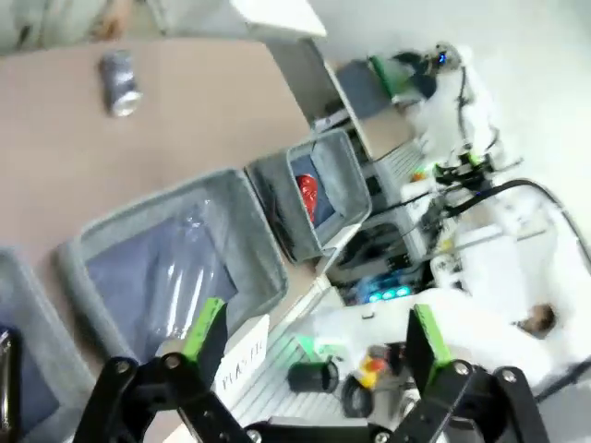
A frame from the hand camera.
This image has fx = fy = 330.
Let me know the depth of pixel <204, 424>.
I'd estimate 7.4 cm.

Distance of pixel <271, 209> from the lens?
Roughly 64.3 cm from the viewpoint.

Pixel <96, 165> — depth?
Roughly 44.4 cm.

whats closer to the camera pixel <467, 385> or pixel <8, 172>
Pixel <467, 385> is closer to the camera.

Is the distance from the camera to pixel <59, 204> greater than the distance to pixel <180, 355>?
Yes.

